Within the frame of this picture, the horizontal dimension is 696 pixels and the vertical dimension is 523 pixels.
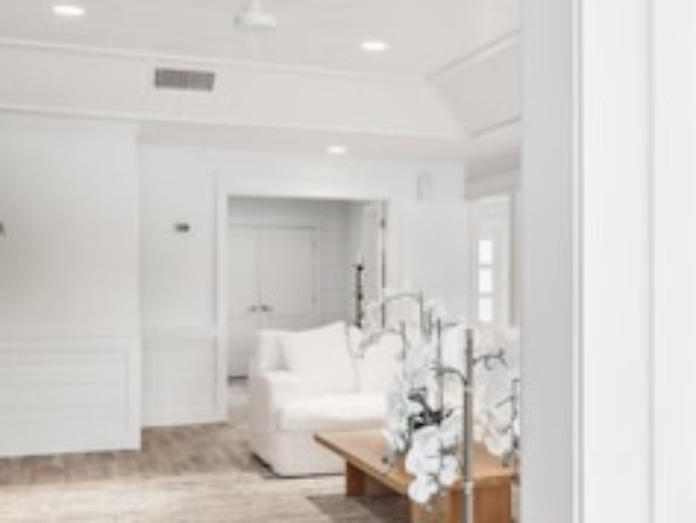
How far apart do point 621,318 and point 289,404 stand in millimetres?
4733

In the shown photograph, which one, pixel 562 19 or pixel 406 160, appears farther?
pixel 406 160

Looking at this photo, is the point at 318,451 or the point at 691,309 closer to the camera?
the point at 691,309

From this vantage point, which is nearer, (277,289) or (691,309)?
(691,309)

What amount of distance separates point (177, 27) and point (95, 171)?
5.82 ft

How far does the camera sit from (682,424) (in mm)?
1358

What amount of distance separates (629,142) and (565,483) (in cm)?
49

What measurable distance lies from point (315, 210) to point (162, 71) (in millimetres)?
5005

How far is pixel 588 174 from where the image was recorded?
1332mm

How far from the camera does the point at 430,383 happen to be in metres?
1.96

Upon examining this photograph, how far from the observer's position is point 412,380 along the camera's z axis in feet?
6.40

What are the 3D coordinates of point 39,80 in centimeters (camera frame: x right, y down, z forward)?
(-187, -111, 640)

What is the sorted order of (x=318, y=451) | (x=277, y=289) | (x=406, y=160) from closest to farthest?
(x=318, y=451) < (x=406, y=160) < (x=277, y=289)

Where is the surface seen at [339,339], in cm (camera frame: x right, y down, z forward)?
(-4, 53, 663)

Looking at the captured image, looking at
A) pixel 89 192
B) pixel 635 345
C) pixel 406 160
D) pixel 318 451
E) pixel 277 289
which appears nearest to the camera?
pixel 635 345

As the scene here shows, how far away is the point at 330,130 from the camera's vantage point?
23.5 ft

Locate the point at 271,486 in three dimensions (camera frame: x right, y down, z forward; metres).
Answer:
(-0.42, 1.29, 5.65)

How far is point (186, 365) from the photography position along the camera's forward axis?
8080mm

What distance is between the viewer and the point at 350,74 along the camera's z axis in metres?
6.84

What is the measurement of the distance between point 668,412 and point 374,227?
7745mm

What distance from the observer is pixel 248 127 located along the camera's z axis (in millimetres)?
7110

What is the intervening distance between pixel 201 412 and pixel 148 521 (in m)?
3.13

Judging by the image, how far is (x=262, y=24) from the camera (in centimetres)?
429
